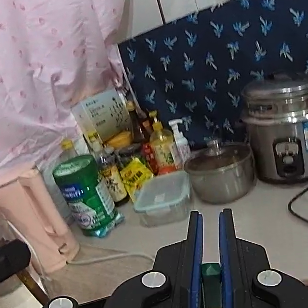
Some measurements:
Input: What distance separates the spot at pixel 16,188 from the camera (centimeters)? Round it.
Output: approximately 62 cm
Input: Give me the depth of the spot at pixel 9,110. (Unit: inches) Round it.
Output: approximately 30 in
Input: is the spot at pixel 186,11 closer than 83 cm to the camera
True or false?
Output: false
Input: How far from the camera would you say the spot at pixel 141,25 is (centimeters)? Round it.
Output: approximately 117 cm
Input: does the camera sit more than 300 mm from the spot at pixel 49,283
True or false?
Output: true
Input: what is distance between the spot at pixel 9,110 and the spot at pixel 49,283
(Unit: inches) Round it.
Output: approximately 18 in
